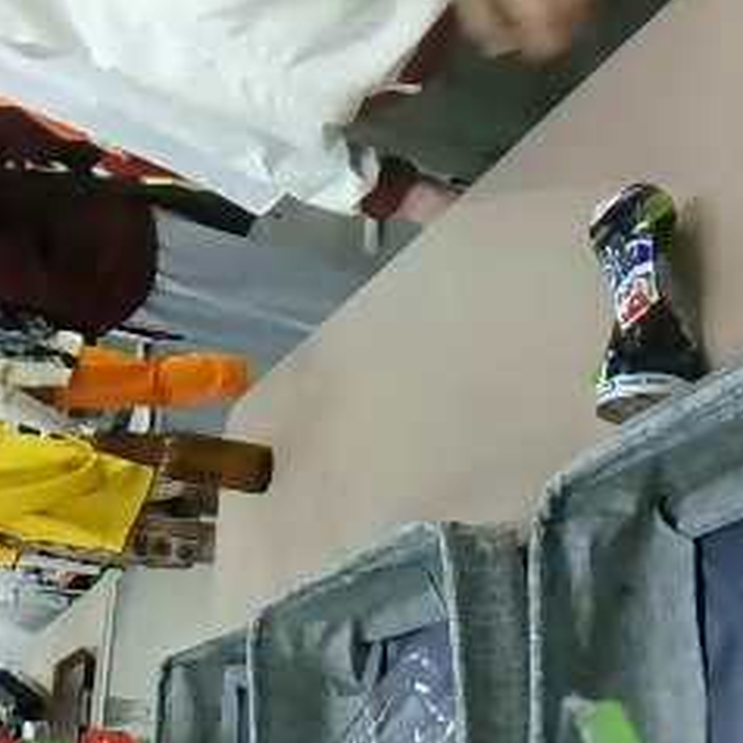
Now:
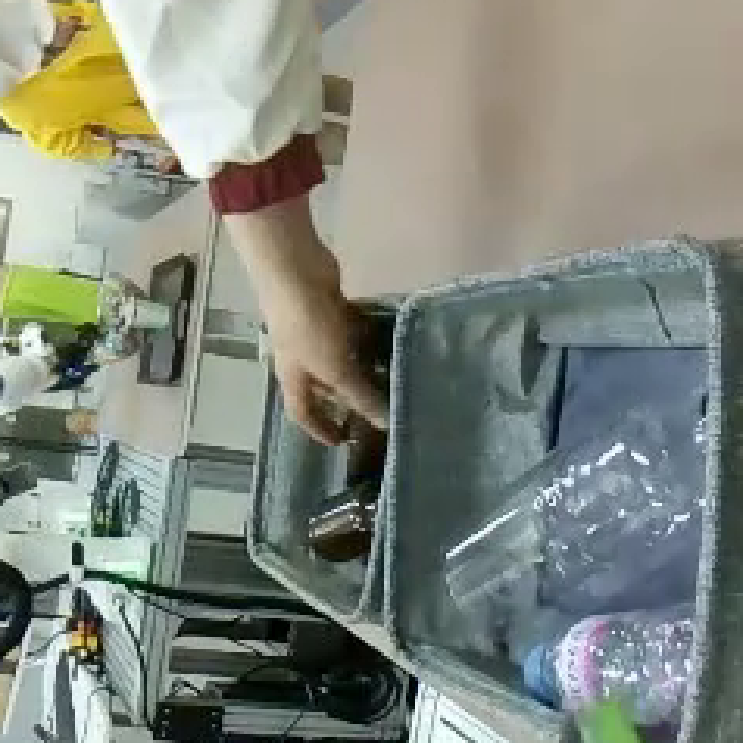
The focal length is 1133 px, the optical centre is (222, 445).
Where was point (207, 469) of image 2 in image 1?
out of view
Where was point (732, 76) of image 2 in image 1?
[486, 414]
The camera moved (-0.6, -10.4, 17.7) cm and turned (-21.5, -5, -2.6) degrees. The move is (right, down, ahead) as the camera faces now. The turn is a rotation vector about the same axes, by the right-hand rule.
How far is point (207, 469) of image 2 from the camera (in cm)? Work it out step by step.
Same point in image 1: out of view, so can't triangulate
Estimated depth ≈ 241.5 cm
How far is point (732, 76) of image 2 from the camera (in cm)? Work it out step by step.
Same point in image 1: (486, 414)
Lens distortion: too large to triangulate
Estimated depth ≈ 53.4 cm
